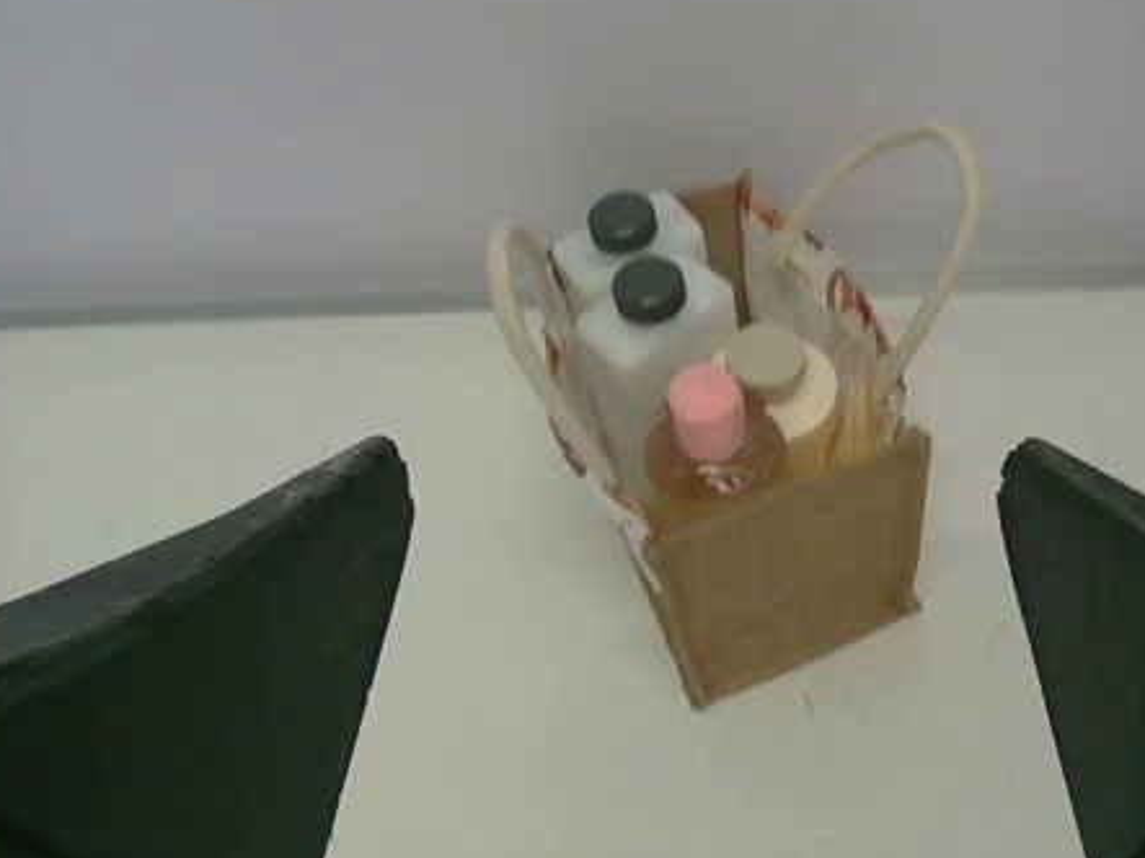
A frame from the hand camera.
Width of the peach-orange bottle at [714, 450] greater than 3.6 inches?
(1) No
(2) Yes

(1)

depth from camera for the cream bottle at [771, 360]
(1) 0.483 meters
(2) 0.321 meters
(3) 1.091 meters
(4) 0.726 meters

(1)

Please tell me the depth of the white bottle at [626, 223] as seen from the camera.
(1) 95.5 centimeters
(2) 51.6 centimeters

(2)

